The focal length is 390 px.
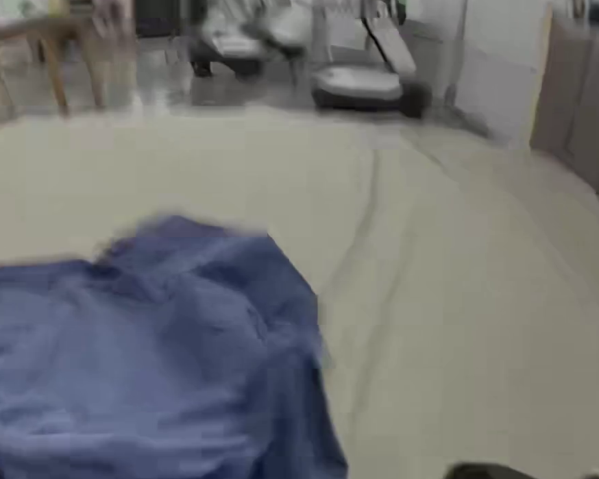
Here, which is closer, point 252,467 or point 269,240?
point 252,467

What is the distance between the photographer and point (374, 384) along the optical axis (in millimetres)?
276

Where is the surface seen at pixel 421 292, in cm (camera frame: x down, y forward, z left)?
(5.0, 37.2, -12.0)

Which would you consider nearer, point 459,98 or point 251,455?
point 251,455

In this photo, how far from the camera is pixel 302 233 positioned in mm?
436

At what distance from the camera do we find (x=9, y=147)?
0.633 metres

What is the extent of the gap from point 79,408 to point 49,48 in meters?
1.684

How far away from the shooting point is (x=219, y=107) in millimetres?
2596

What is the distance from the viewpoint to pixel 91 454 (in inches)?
6.94

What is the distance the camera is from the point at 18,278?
301mm

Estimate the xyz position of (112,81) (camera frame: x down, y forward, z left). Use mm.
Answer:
(-1714, 3546, 1871)

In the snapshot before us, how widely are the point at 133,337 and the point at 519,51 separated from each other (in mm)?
2789

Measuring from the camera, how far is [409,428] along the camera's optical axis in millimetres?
246

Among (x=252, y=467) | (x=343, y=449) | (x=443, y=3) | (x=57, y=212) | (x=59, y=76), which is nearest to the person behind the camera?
(x=252, y=467)

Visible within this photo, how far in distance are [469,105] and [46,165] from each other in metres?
2.938

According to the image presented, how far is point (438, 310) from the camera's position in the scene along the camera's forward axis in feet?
1.158

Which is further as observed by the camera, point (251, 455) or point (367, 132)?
point (367, 132)

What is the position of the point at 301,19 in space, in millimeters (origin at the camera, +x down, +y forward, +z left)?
(-2552, 4124, -123)

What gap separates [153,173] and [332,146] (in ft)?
1.059

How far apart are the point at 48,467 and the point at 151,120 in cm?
72.8

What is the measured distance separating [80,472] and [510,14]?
3002 millimetres

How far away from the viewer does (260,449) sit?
0.202 m

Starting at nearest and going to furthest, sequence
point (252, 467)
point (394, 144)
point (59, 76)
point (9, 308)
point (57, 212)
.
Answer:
point (252, 467) < point (9, 308) < point (57, 212) < point (394, 144) < point (59, 76)
